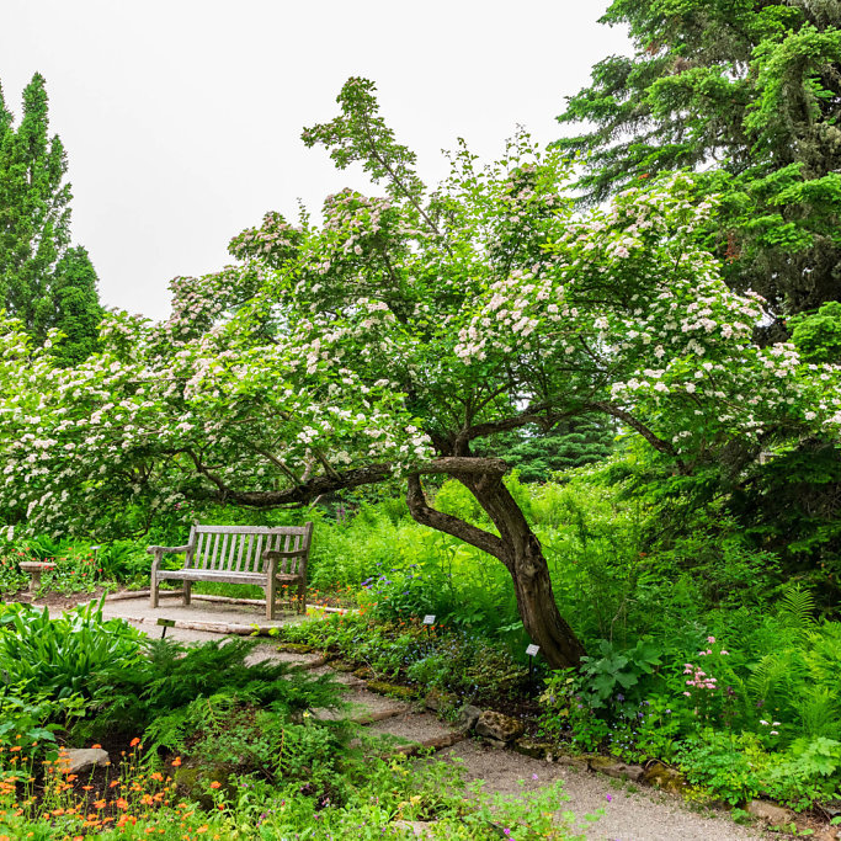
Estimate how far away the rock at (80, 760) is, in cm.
351.0
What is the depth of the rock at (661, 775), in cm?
395.3
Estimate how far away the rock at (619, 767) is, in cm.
415.6
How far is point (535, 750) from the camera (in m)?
4.477
